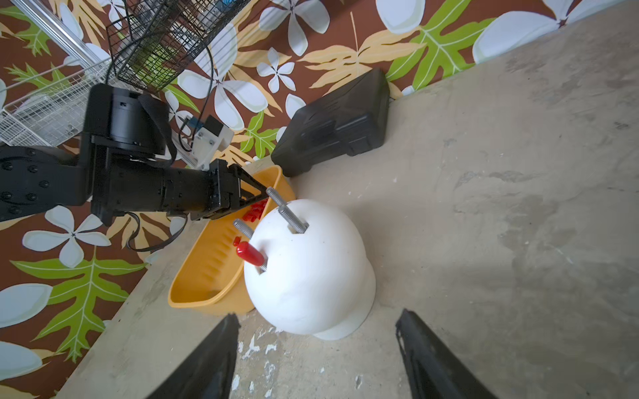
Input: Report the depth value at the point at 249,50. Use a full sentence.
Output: Along the camera's viewing axis, the point at 249,50 is 0.518 metres out.
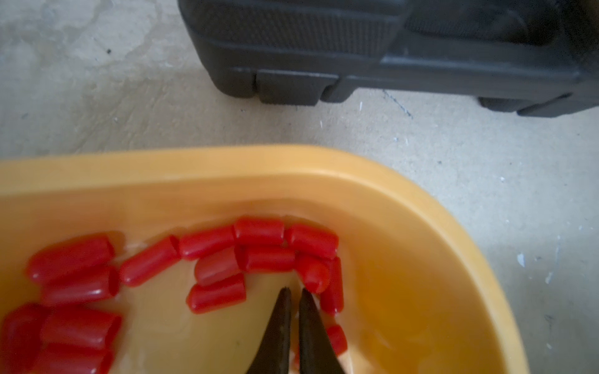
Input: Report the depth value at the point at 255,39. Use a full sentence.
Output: Along the camera's viewing axis, the point at 255,39 is 0.067 metres out.
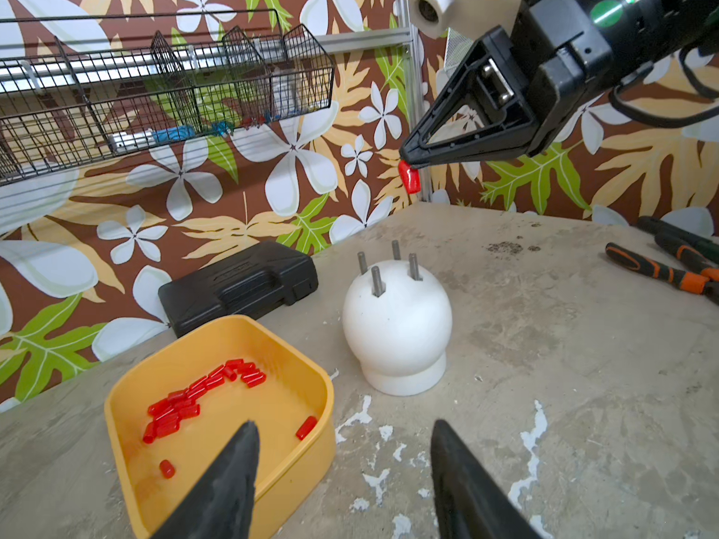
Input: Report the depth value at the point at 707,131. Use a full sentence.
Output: Along the camera's viewing axis, the point at 707,131 is 0.488 metres out.
